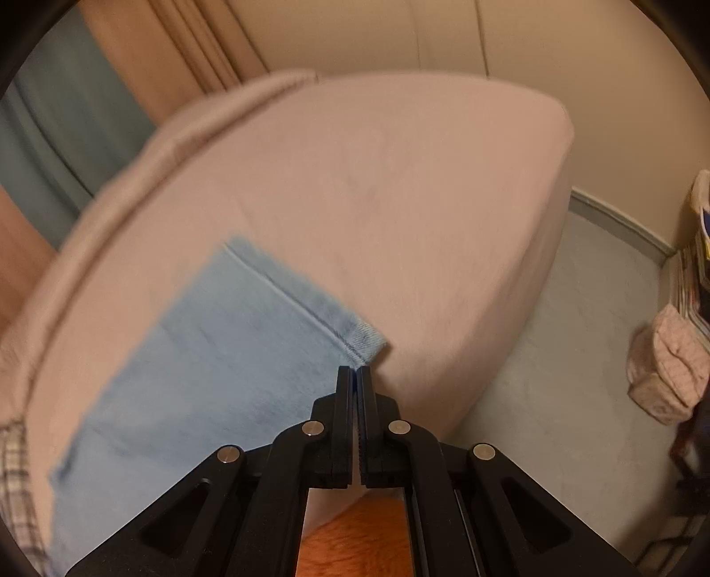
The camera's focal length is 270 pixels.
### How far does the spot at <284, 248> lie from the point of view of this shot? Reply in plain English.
I'd say 17.1 cm.

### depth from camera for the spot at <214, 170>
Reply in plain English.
33.4 cm.

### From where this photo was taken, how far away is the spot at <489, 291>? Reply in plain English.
12.0 cm or so.

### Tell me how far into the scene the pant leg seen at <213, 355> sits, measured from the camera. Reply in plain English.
Close to 14.6 cm.

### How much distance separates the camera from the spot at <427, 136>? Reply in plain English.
20.0 cm from the camera.

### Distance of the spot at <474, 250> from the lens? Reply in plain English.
Around 13.0 cm.

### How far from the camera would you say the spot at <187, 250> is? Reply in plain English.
22.3 cm.

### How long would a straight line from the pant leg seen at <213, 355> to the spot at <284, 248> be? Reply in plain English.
Around 8.0 cm, point to point.

